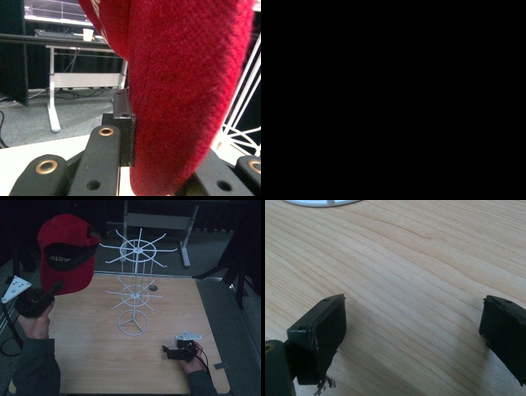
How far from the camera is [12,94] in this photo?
1.497 meters

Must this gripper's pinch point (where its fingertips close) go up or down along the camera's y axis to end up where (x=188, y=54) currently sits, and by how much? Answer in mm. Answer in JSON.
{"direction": "up", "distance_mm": 20}

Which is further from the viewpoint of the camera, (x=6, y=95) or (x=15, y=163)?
(x=6, y=95)

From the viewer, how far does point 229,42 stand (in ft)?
0.156

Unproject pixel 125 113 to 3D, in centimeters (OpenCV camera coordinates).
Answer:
(-0.3, 0.8, 8.5)

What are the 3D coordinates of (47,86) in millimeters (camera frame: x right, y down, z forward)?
(-946, -135, 1956)

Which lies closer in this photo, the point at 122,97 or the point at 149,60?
the point at 149,60

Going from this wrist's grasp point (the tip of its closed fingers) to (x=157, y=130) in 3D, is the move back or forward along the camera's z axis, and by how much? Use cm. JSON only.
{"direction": "back", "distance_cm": 4.5}

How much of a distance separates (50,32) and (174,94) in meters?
1.536

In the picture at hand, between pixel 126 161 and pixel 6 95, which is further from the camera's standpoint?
pixel 6 95

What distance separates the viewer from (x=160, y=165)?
0.072 metres

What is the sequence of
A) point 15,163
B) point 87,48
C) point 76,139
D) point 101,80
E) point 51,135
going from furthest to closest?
point 101,80 > point 51,135 > point 87,48 > point 76,139 > point 15,163

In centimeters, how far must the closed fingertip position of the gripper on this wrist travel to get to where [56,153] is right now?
42.4

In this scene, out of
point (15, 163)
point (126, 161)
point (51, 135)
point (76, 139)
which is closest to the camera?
point (126, 161)

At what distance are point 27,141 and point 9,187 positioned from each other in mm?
1059

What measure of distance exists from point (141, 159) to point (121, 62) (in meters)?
2.010

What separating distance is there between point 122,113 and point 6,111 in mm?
1840

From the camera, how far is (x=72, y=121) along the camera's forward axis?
160.7 centimetres

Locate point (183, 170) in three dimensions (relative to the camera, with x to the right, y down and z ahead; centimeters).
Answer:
(1.8, 2.6, 6.3)

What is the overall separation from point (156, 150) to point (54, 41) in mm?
1030

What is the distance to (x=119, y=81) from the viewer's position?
1884 millimetres

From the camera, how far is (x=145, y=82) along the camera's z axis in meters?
0.070

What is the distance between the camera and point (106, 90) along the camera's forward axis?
2.403 metres

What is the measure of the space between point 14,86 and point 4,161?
50.32 inches

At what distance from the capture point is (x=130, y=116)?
8.2cm

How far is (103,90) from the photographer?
2.386 meters

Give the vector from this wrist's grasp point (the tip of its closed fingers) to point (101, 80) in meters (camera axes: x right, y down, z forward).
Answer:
(-0.299, -0.186, 1.681)
